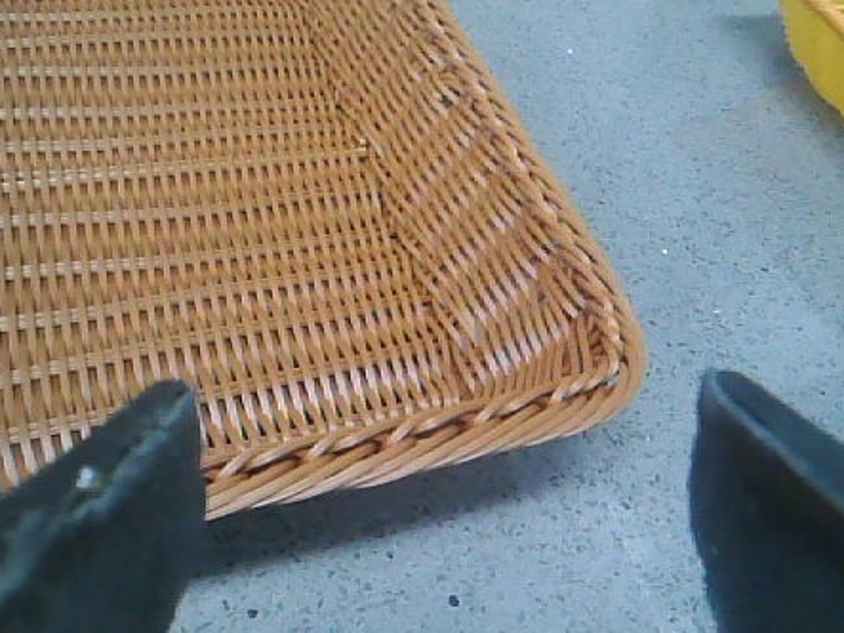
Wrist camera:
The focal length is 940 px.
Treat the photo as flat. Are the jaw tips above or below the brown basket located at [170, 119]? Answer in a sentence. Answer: In the photo, the jaw tips are below the brown basket located at [170, 119].
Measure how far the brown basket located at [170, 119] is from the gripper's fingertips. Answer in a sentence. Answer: From the fingertips, the distance to the brown basket located at [170, 119] comes to 29.8 centimetres.
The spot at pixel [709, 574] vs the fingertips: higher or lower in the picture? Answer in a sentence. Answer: The spot at pixel [709, 574] is lower in the picture.
